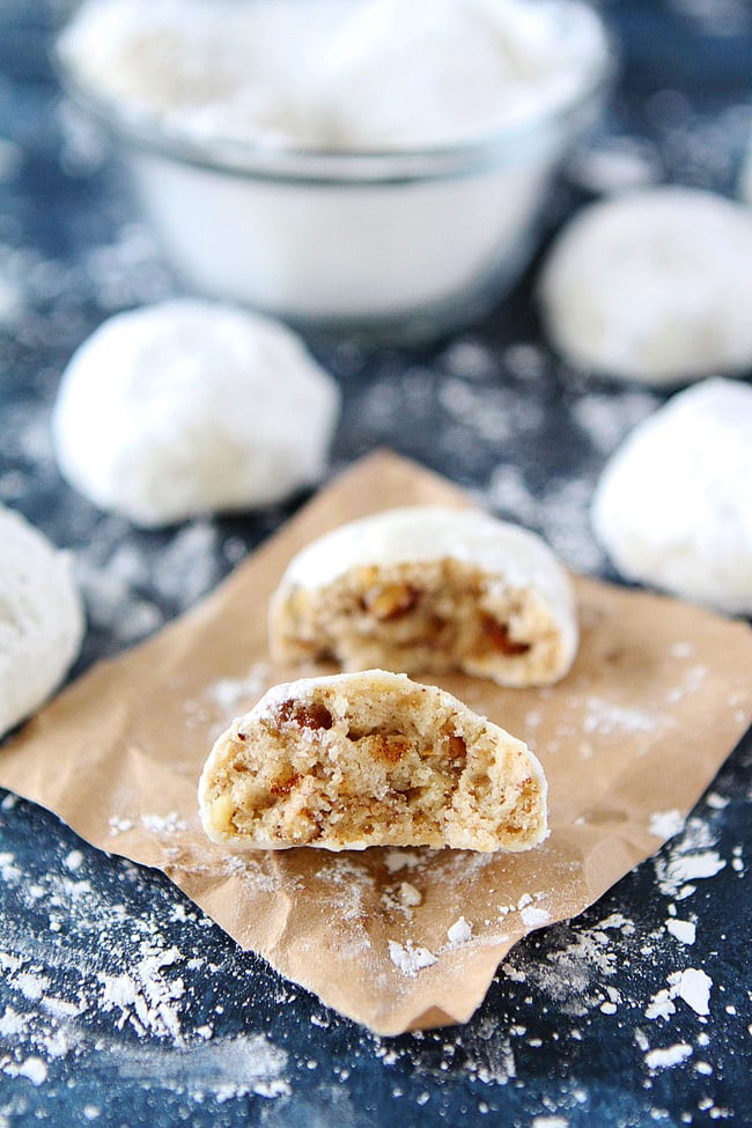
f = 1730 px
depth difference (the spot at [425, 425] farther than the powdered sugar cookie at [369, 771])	7.8 cm
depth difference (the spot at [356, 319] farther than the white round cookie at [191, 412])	4.3 cm
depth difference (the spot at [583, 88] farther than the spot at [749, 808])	6.3 cm
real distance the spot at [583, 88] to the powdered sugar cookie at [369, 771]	13.5 cm
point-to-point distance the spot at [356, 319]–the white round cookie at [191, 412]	5.3 cm
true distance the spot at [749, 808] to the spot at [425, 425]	9.2 cm
